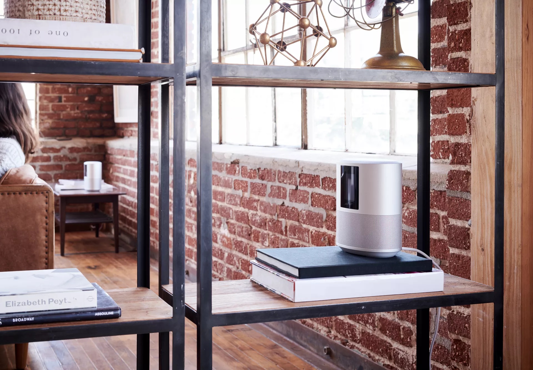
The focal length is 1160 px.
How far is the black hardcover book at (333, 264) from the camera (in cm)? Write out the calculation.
Endpoints: (266, 264), (426, 258)
Real span ≈ 34.9 cm
Span in pixels = √((426 − 266)² + (264 − 258)²) = 160 px
Depth = focal length × real span ÷ span in pixels = 1160 × 34.9 ÷ 160 = 253.0 cm
